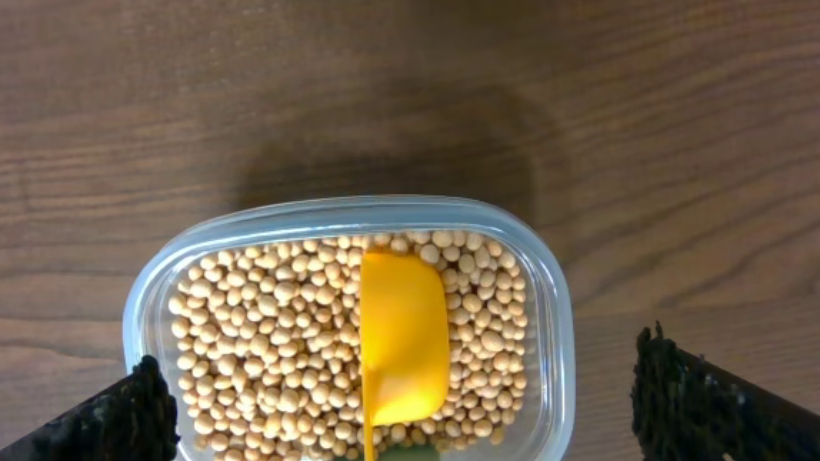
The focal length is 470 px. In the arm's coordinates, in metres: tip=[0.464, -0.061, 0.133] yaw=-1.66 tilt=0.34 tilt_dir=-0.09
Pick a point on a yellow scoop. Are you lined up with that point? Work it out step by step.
Yellow scoop: pixel (403, 334)
Going straight down, the gripper lands at: (389, 308)
Gap right in the image ≈ 0.005 m
Gap up in the image ≈ -0.010 m
Image right, in the arm's axes = (cos(yaw), sin(yaw)) = (cos(-1.66), sin(-1.66)) = (-0.089, -0.996)
Image up, in the arm's axes = (-sin(yaw), cos(yaw)) = (0.996, -0.089)
Move = gap right × image right + gap up × image up = 0.005 × (-0.089, -0.996) + (-0.010) × (0.996, -0.089) = (-0.010, -0.004) m
New position = tip + move = (0.464, -0.061) + (-0.010, -0.004) = (0.454, -0.065) m
Distance to move = √((-0.010)² + (-0.004)²) = 0.011 m
Lined up (within 0.02 m)? 0.011 < 0.02, so yes
